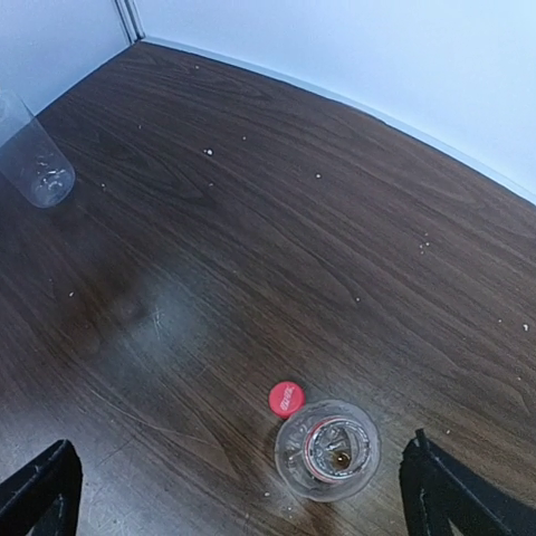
If a robot told to pick up whichever of the red cap at column 286, row 395 or the shorter bottle at column 8, row 133 is on the left grabbed the wrong one, which did it grab?
Answer:
the red cap
If a plate must go to the left of both the shorter bottle at column 8, row 133 and the red cap at column 286, row 395 in the image, which one must it go beside, the red cap at column 286, row 395 or the shorter bottle at column 8, row 133?
Answer:
the shorter bottle
